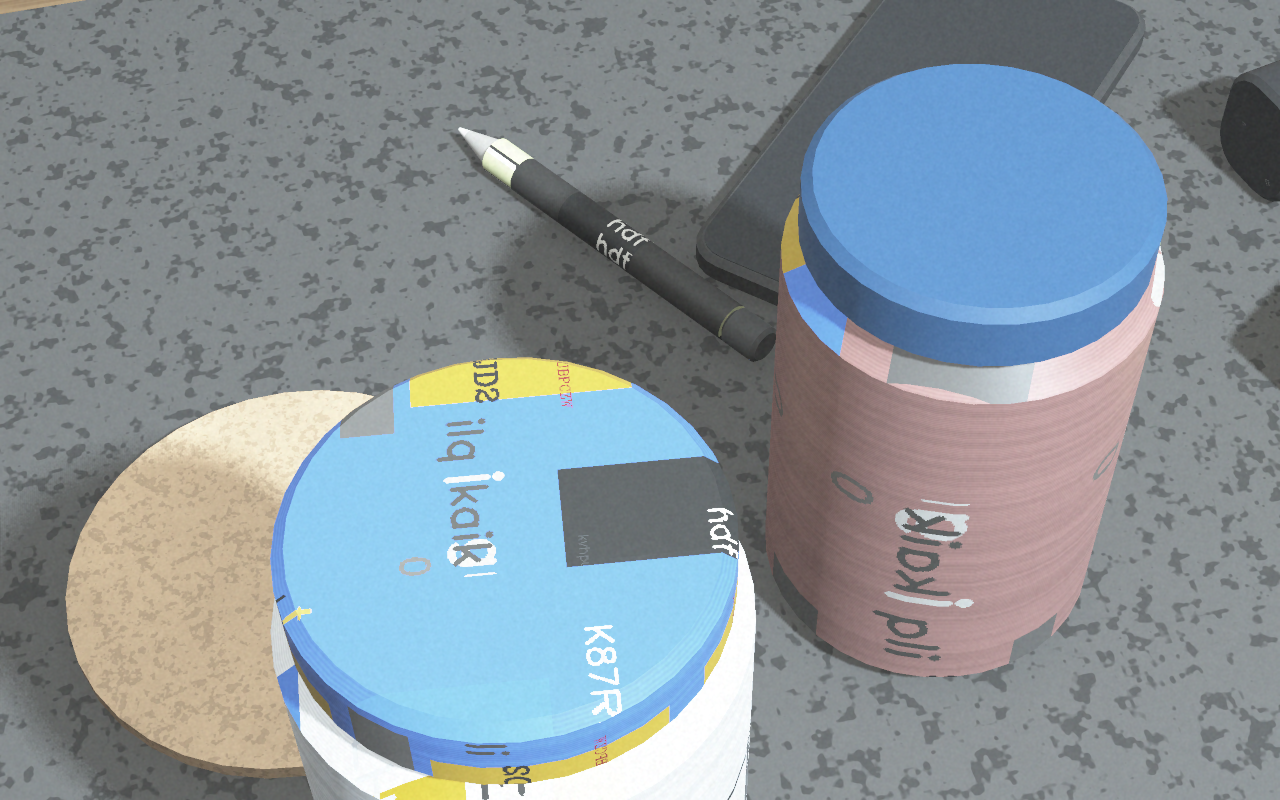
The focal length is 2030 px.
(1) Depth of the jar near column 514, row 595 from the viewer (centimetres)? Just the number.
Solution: 26.9
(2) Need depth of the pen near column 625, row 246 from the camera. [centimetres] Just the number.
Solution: 50.1
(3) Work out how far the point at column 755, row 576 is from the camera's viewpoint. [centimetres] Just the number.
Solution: 45.0
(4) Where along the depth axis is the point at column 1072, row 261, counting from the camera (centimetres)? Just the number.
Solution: 34.8
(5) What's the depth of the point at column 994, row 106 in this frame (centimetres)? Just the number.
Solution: 37.3
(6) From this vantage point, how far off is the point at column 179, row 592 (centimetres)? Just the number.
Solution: 44.5
